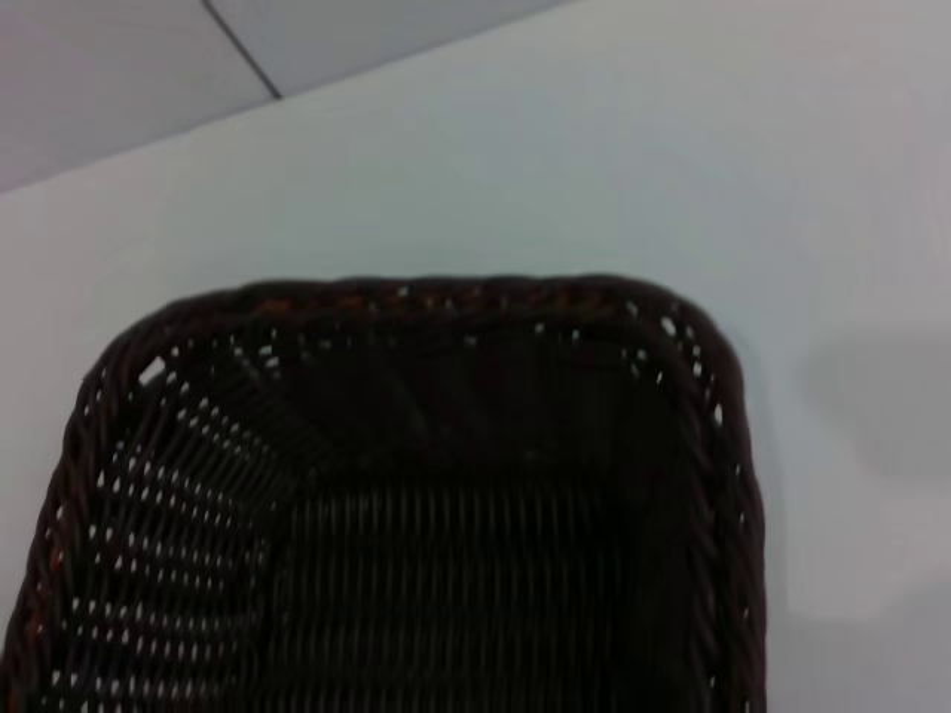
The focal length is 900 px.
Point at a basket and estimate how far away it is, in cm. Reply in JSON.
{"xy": [401, 490], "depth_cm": 35.8}
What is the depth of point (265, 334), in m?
0.290
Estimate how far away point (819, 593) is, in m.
0.304
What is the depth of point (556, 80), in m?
0.424
